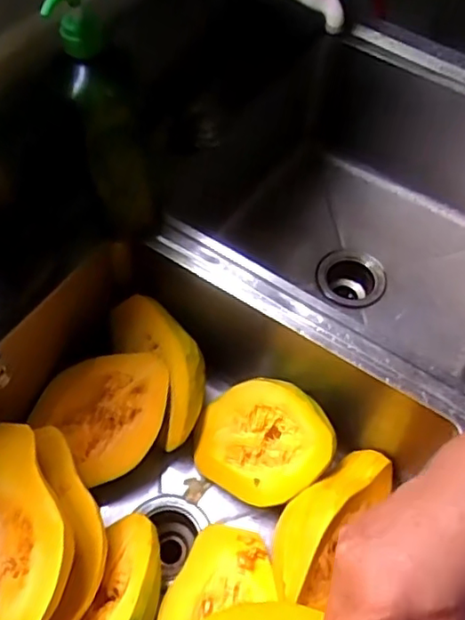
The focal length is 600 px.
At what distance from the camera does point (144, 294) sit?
2.668ft

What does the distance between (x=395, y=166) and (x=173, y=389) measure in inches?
25.86

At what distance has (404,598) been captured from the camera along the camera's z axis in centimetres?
30.5

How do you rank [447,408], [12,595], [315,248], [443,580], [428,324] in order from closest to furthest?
1. [443,580]
2. [12,595]
3. [447,408]
4. [428,324]
5. [315,248]

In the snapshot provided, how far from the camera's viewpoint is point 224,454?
796mm

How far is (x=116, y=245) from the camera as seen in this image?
74.2 cm

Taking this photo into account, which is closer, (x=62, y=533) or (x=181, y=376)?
(x=62, y=533)

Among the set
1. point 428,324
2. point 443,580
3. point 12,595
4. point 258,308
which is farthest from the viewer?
point 428,324

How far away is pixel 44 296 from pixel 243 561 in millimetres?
396

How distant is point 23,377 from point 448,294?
719 millimetres

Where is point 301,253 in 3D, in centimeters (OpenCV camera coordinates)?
(15.5, -12.7, 133.9)

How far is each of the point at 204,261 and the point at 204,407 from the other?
228 mm

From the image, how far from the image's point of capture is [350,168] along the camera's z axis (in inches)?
46.43

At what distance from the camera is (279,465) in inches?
29.65

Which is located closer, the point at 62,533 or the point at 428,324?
the point at 62,533

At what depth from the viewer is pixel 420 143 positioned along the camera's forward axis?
3.538 ft

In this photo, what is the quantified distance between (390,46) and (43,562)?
0.957m

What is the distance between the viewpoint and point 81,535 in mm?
650

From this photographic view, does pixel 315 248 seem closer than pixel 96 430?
No

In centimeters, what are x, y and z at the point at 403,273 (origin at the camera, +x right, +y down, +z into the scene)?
(31.6, -6.7, 110.9)

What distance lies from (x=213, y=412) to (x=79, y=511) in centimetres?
21.8

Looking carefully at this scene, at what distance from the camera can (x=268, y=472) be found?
0.760 meters

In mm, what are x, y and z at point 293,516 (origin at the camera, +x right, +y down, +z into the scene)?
(70, 234, 679)
